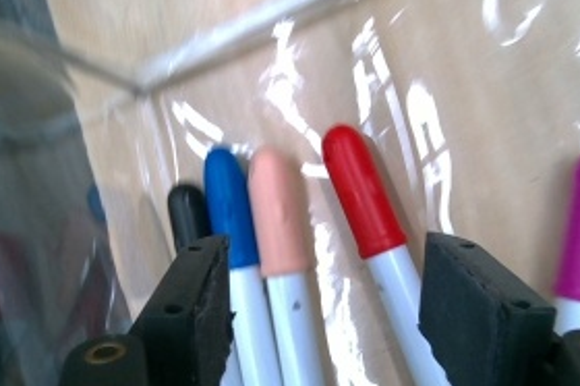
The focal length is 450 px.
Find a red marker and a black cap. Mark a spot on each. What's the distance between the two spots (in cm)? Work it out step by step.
Red marker: at (380, 245), depth ≈ 15.1 cm
Black cap: at (189, 214), depth ≈ 17.1 cm
Offset across the image ≈ 6.9 cm
Depth offset = 17.1 - 15.1 = 2.0 cm
Total distance = √(offset across the image² + depth offset²) = √(6.9² + 2.0²) = 7.2 cm
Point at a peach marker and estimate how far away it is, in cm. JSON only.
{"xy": [282, 237], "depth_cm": 16.1}
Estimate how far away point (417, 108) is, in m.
0.16
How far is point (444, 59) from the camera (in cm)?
15.7
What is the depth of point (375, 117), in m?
0.16
